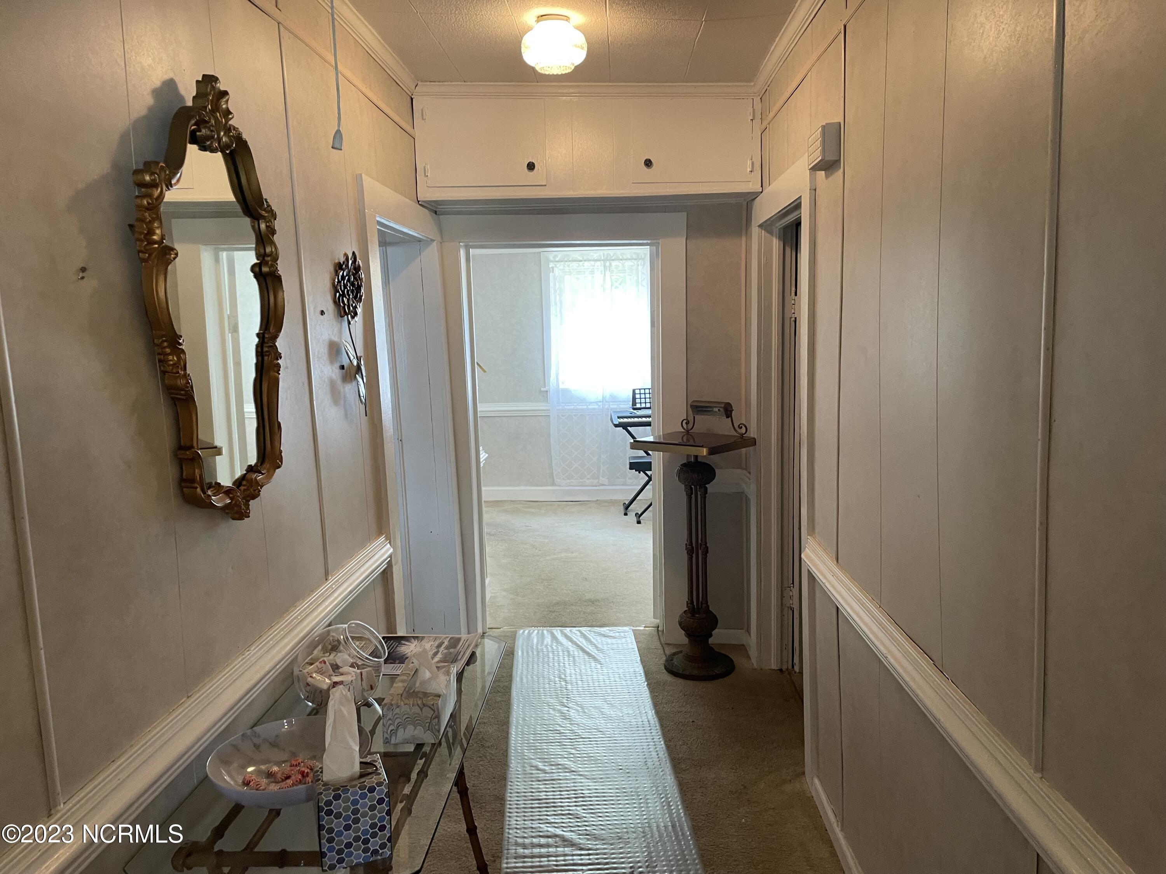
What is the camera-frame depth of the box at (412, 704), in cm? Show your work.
Edges: (412, 660), (412, 743)
Real span across the line of sight: about 19.1 cm
Span in the image = 743 - 660 = 83 px
Focal length: about 880 px
Depth = focal length * real span / span in the image = 880 * 19.1 / 83 = 202.5 cm
